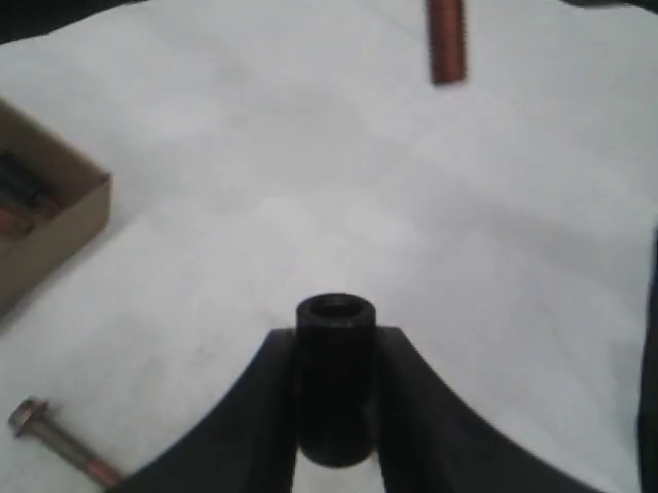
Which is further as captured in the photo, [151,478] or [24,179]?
[24,179]

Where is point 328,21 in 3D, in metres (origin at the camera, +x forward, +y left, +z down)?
(0.676, 0.002, -0.270)

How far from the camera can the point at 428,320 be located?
0.439 m

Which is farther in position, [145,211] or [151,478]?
[145,211]

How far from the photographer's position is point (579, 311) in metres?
0.512

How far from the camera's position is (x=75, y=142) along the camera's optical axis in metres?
0.440

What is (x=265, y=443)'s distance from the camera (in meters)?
0.074

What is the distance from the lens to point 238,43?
2.162 ft

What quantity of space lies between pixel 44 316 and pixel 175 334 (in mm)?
82

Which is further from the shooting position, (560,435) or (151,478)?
(560,435)

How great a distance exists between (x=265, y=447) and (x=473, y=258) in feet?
1.539

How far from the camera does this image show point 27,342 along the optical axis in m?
0.316

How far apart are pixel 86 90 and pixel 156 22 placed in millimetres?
181

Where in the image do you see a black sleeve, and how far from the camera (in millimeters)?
(335, 411), 105 millimeters

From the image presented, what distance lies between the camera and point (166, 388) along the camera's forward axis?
1.068 feet

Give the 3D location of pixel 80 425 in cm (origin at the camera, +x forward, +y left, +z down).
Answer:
(29.4, 14.3, 11.6)

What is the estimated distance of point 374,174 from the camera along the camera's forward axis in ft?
1.834

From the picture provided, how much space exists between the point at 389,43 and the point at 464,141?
0.496 feet
